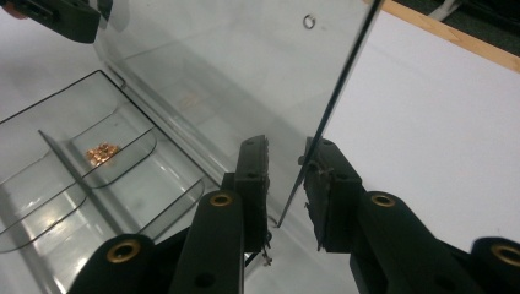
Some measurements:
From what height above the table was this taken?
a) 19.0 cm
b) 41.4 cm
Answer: a) 19.0 cm
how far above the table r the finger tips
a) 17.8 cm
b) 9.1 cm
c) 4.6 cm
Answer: b) 9.1 cm
